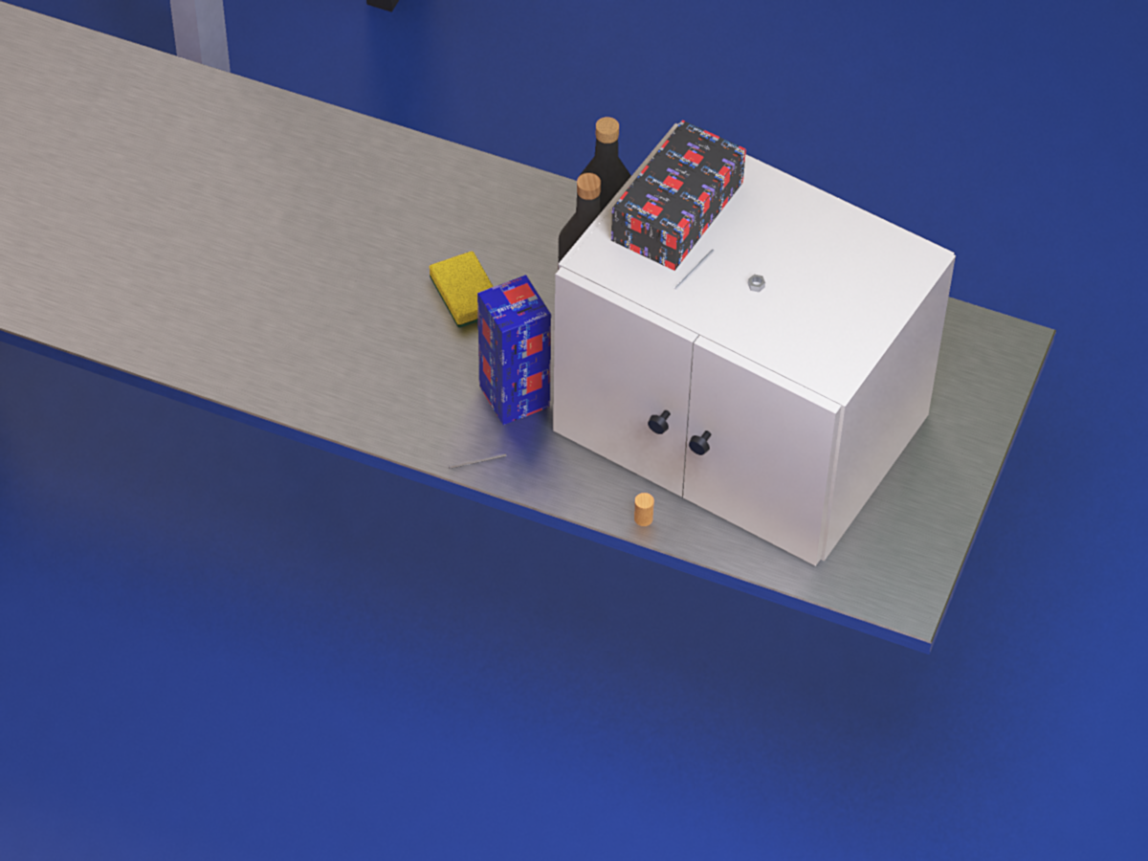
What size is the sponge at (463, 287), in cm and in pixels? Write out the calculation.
Physical size ≈ 7.0 cm
Endpoints: (443, 299), (486, 275)
Apparent size = √((486 − 443)² + (299 − 275)²) = 49 px
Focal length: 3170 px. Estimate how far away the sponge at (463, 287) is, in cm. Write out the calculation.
Depth = focal length × physical size ÷ apparent size = 3170 × 7.0 ÷ 49 = 452.9 cm
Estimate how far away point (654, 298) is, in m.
3.892
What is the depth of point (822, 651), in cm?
481.6
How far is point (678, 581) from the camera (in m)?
4.890
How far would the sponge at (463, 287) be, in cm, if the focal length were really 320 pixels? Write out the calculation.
Depth = focal length × physical size ÷ apparent size = 320 × 7.0 ÷ 49 = 45.7 cm
